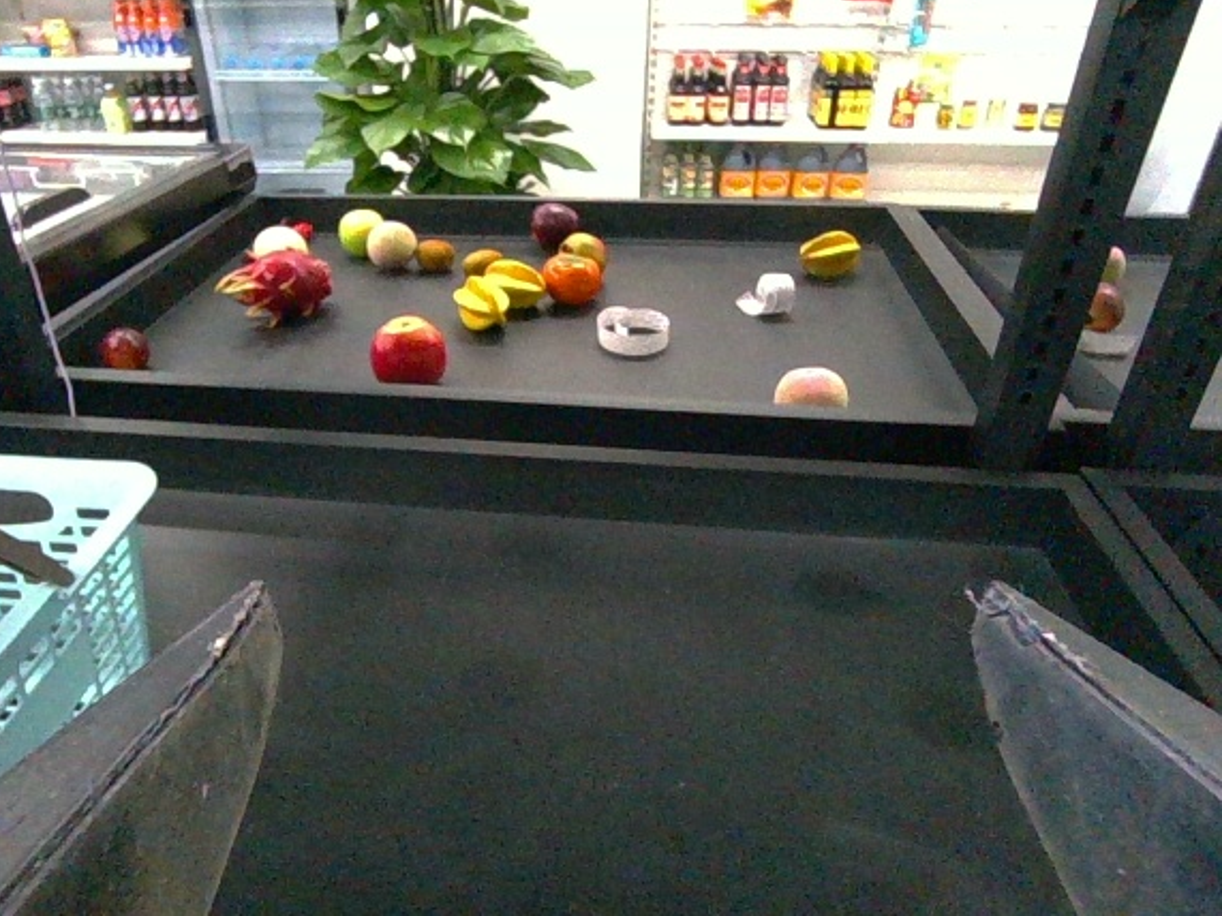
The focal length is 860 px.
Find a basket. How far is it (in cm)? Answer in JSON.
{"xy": [11, 653], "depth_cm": 44.9}
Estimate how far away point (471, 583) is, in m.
0.743
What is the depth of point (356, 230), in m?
1.422
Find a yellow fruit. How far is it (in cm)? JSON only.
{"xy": [829, 257], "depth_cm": 128.8}
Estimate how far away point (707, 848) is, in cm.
53.6
